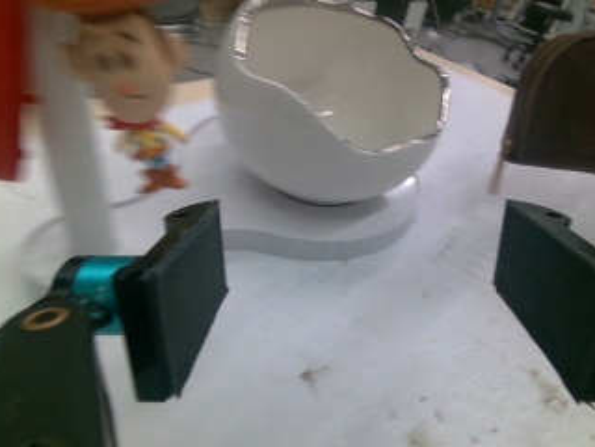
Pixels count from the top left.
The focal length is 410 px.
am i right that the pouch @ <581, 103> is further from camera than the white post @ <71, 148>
Yes
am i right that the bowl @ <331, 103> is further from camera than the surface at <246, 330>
Yes
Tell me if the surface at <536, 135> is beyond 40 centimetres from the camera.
No
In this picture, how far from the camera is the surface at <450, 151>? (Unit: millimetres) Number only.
375
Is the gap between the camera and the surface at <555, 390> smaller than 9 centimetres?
No
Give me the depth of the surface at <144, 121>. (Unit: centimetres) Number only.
13.6
